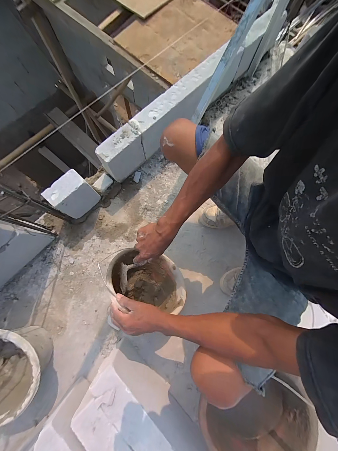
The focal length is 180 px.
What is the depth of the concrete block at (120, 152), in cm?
73.1
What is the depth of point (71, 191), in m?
0.655
